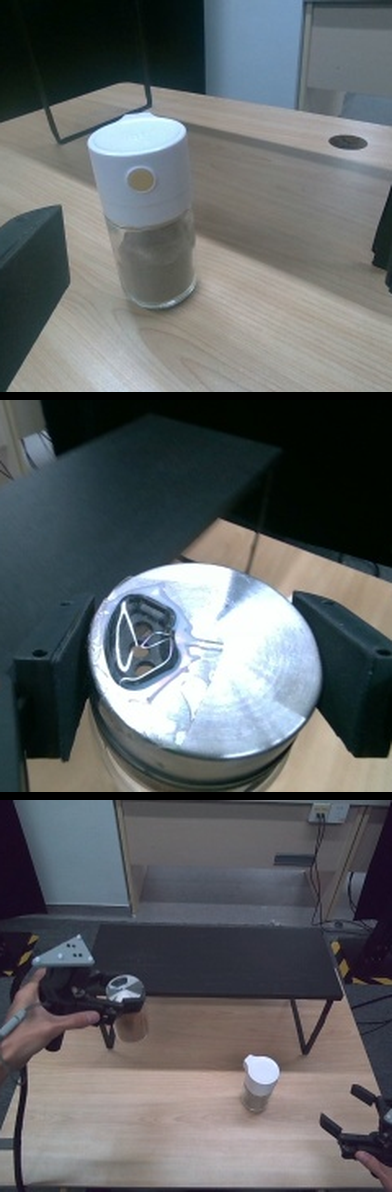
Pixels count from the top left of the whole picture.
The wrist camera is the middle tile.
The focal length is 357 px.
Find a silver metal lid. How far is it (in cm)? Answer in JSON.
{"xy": [206, 662], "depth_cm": 8.0}
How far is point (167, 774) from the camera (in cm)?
7.2
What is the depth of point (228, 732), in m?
0.069
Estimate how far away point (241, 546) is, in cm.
77.6
